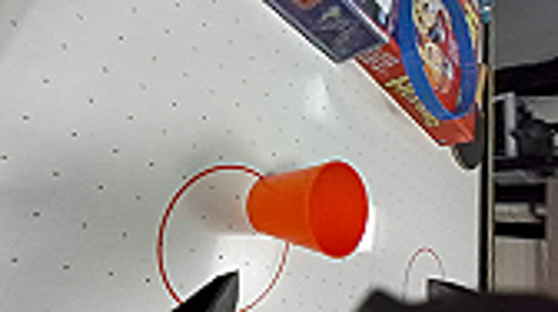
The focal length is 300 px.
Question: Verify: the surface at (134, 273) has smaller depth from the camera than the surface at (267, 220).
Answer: Yes.

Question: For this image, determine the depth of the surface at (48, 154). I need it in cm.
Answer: About 18 cm.

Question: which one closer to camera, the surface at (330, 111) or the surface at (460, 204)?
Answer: The surface at (330, 111).

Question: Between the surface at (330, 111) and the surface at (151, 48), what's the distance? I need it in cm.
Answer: About 20 cm.

